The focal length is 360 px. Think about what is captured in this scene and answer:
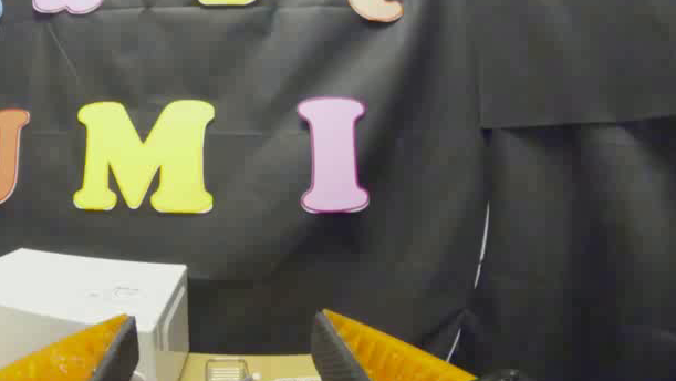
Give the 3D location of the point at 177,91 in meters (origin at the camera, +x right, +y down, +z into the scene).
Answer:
(-0.378, -0.280, 0.769)

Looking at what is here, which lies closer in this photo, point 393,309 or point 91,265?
point 91,265

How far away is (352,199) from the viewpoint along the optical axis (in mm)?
874

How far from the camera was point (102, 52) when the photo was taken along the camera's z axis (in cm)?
68.7

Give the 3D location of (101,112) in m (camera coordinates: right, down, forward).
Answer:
(-0.566, -0.225, 0.705)

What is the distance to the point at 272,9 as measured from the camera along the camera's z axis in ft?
2.671

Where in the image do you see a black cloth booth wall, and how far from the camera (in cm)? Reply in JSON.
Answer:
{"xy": [190, 254], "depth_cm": 78.8}

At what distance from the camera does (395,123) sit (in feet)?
2.944

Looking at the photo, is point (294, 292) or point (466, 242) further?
point (466, 242)

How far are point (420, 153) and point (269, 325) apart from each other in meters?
0.635

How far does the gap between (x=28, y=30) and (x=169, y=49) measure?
0.431 meters

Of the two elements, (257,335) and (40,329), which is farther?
(257,335)

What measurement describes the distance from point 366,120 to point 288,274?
0.471m

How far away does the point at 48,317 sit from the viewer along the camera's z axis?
0.347 metres

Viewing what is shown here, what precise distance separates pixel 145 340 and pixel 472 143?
0.936 meters

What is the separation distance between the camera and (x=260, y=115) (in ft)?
2.716

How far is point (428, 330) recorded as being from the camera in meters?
0.972

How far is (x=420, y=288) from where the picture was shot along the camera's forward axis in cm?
94.7
